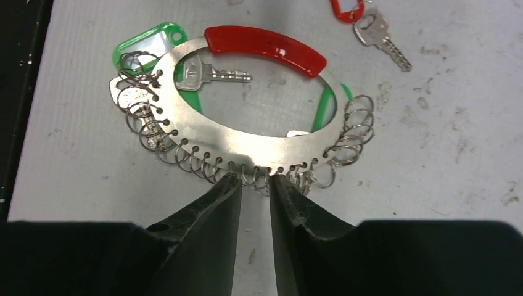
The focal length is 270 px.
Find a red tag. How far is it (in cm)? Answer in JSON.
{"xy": [345, 18], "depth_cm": 18.6}
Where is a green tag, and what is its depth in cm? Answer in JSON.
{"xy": [145, 46], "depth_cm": 17.1}
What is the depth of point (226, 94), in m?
0.179
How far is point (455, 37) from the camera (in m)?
0.199
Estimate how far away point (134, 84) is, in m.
0.171
